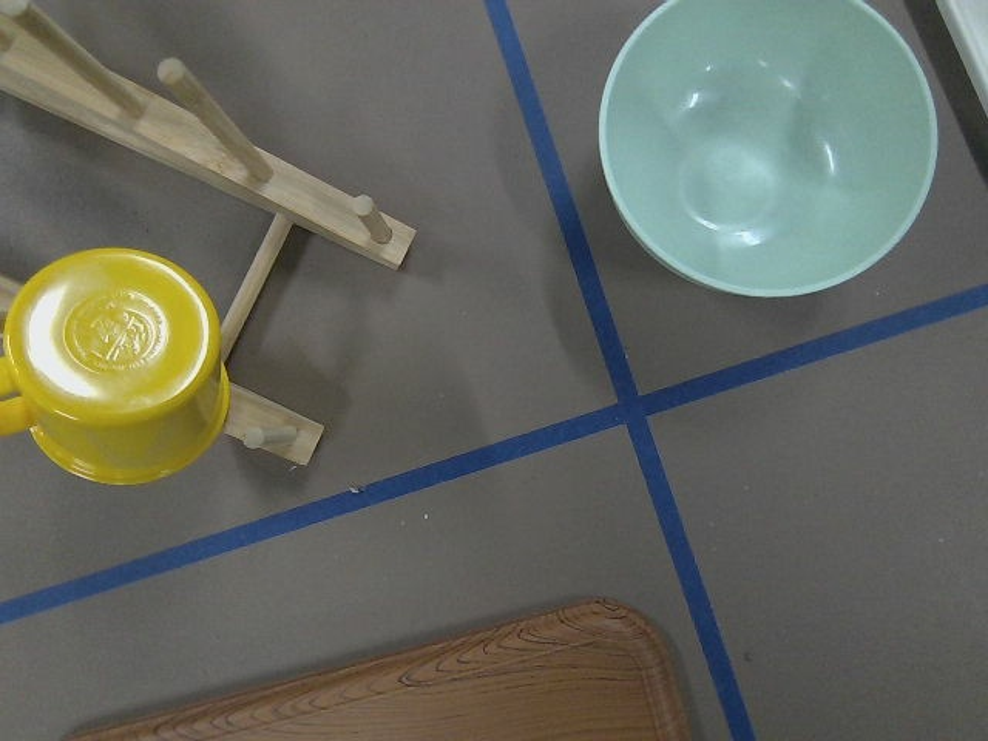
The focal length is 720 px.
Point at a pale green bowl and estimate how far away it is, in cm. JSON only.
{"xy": [766, 141], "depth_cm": 32.7}
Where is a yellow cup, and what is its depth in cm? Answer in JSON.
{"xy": [116, 366], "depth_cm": 23.7}
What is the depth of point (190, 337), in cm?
24.8
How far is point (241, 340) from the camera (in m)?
0.344
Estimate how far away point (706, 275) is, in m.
0.280
